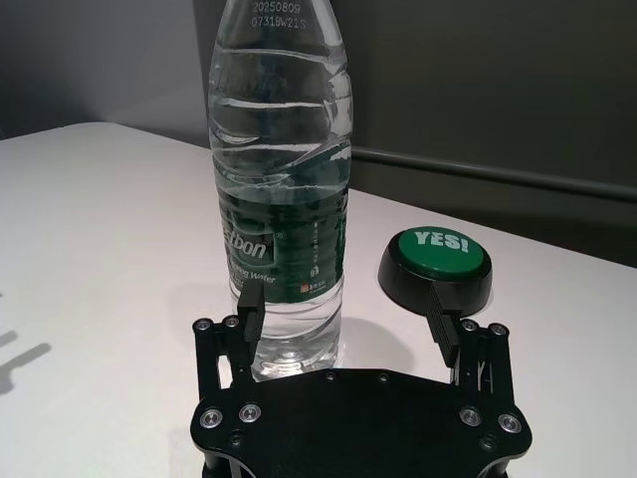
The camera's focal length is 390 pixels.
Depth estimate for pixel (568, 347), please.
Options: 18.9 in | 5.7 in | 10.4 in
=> 10.4 in
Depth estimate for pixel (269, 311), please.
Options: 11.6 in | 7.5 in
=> 7.5 in
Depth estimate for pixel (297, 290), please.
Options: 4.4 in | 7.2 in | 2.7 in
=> 7.2 in
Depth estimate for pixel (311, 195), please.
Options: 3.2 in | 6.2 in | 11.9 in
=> 6.2 in
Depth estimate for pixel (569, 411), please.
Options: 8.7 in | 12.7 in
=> 8.7 in
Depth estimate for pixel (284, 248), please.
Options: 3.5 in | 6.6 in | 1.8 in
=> 6.6 in
